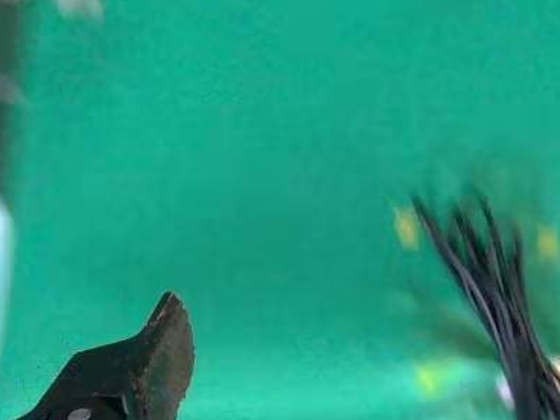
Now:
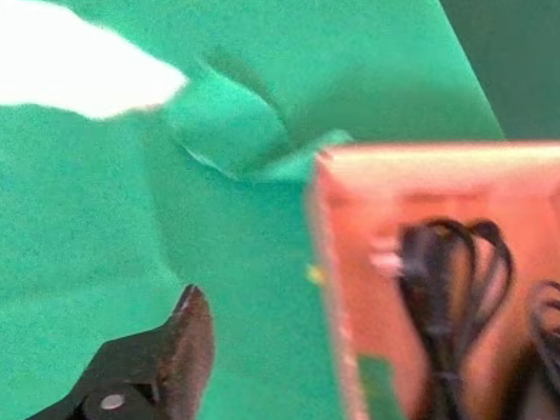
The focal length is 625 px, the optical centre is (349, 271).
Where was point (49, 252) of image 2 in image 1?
out of view
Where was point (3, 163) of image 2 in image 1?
out of view
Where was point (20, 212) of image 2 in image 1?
out of view
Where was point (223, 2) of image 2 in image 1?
out of view
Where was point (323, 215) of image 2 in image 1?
out of view
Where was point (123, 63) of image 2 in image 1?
out of view
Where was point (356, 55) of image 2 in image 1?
out of view
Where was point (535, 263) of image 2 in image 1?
out of view
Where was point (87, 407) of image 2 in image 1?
on the gripper
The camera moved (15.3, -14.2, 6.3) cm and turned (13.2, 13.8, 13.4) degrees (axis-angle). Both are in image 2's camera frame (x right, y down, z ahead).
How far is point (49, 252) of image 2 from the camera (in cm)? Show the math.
Same point in image 1: out of view, so can't triangulate
Depth ~ 33.1 cm
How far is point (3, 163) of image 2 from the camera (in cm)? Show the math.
Same point in image 1: out of view, so can't triangulate
Depth ~ 34.7 cm
